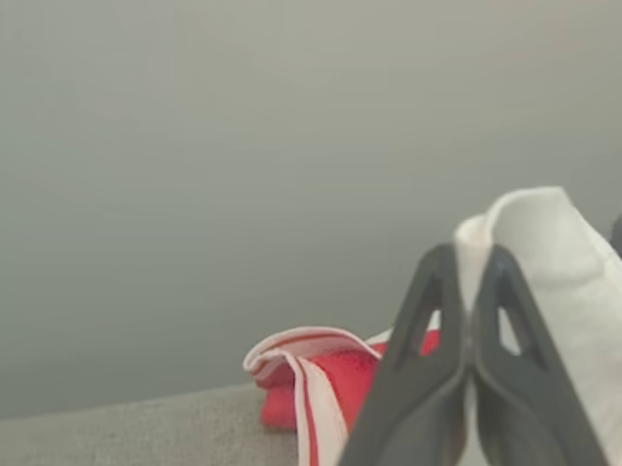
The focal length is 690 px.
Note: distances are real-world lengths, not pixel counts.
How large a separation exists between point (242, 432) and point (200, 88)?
0.870ft

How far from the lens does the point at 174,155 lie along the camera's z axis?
1.608 feet

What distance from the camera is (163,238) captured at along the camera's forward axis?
1.731ft

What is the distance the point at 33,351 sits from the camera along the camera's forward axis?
549 mm

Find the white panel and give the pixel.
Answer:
(566, 286)

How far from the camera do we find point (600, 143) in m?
0.504

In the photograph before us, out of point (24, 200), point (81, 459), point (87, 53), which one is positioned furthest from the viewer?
point (24, 200)

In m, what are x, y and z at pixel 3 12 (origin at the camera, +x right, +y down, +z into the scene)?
(-0.166, -0.123, 0.425)

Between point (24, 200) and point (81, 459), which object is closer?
point (81, 459)

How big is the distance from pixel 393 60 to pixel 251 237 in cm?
17.0

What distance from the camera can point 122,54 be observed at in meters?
0.446

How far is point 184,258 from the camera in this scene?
540 mm

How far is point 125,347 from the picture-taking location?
555 millimetres

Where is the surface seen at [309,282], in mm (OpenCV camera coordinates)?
(0, 40, 569)

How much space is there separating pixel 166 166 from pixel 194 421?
0.850 ft

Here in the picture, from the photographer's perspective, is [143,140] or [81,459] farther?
[143,140]

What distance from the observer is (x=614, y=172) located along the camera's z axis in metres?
0.511

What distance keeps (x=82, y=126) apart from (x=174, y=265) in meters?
0.122
